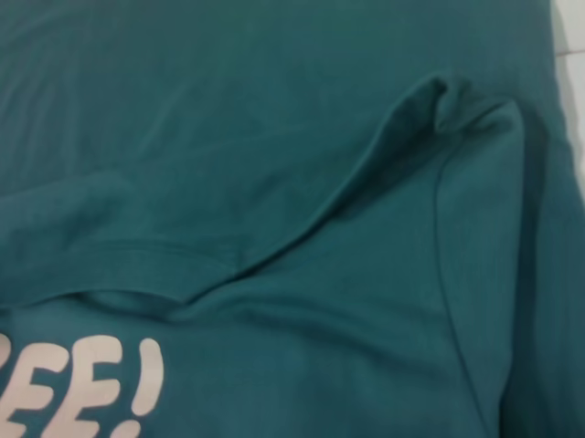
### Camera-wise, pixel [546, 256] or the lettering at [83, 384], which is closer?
pixel [546, 256]

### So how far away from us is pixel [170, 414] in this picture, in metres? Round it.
around 0.25 m

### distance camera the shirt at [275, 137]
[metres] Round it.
around 0.31 m

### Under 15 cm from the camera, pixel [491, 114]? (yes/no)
no

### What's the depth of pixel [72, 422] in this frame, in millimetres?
around 262 mm

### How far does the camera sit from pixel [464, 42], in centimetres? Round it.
around 30 cm

